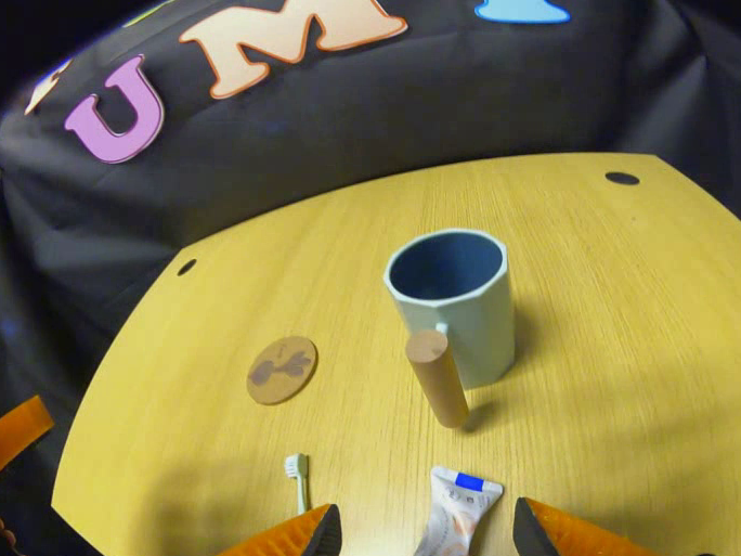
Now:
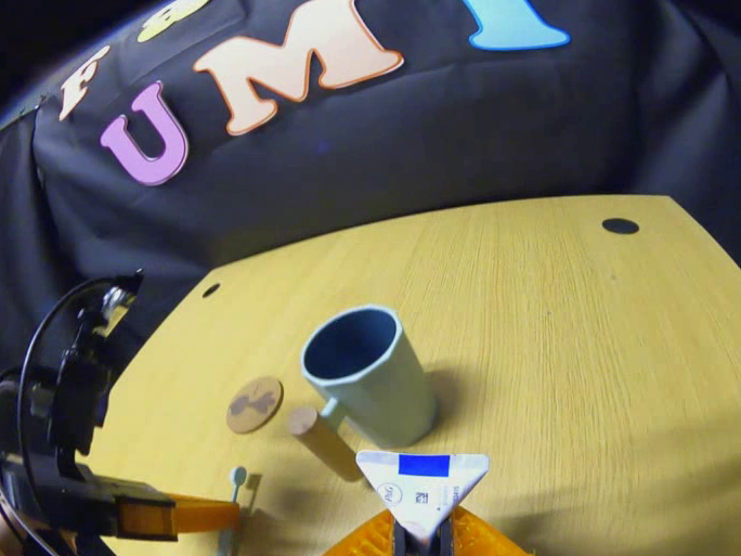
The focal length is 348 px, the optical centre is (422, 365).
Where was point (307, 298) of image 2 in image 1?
[310, 259]
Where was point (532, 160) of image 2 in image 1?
[527, 120]
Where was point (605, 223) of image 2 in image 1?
[607, 176]
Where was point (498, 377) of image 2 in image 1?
[564, 305]
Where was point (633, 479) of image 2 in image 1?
[712, 385]
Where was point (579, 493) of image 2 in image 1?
[674, 402]
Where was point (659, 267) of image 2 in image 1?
[669, 211]
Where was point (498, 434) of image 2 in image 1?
[584, 356]
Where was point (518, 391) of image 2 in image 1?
[589, 317]
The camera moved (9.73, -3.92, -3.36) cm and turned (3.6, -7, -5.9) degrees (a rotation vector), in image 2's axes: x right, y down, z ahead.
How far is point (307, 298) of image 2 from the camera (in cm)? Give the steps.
Same point in image 1: (310, 259)
Lens distortion: too large to triangulate
Estimated depth ≈ 50.1 cm
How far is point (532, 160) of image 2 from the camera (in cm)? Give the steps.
Same point in image 1: (527, 120)
Lens distortion: too large to triangulate
Estimated depth ≈ 47.4 cm
